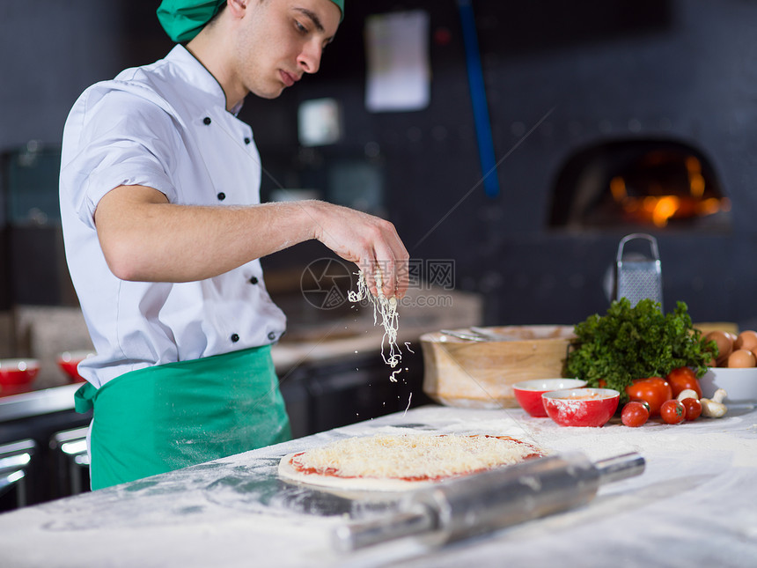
The span of the red bowl at pixel x=538, y=389 along its longest direction is eleven centimetres.
The span of the metal cheese grater from edge to edge is eight centimetres.
The camera is separated from the metal cheese grater by two hundred thirteen centimetres.
